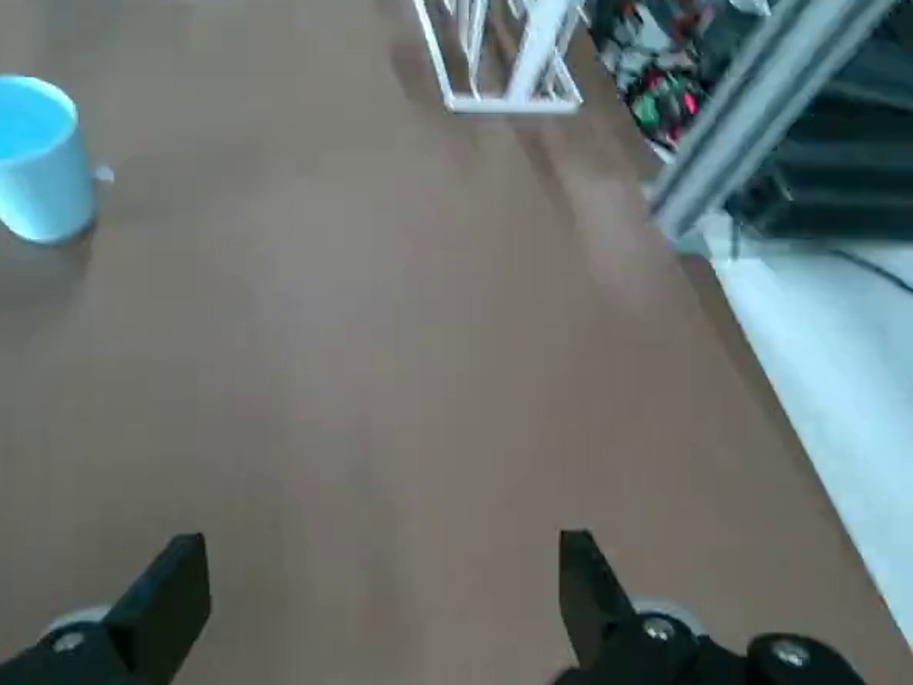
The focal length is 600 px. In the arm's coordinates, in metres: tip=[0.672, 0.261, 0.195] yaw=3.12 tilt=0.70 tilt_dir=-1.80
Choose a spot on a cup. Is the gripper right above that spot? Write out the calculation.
Cup: at (6, 130)
Going straight down, the gripper lands at: (346, 621)
Error right in the picture ≈ -0.237 m
Error up in the picture ≈ 0.277 m
Picture right, in the arm's axes = (cos(yaw), sin(yaw)) = (cos(3.12), sin(3.12)) = (-1.000, 0.022)
Picture up, in the arm's axes = (-sin(yaw), cos(yaw)) = (-0.022, -1.000)
Move = error right × picture right + error up × picture up = -0.237 × (-1.000, 0.022) + 0.277 × (-0.022, -1.000) = (0.231, -0.282) m
Goal = tip + move = (0.672, 0.261) + (0.231, -0.282) = (0.903, -0.021) m
Distance to move = √(0.231² + (-0.282)²) = 0.365 m
Lined up (within 0.02 m)? 0.365 ≥ 0.02, so no
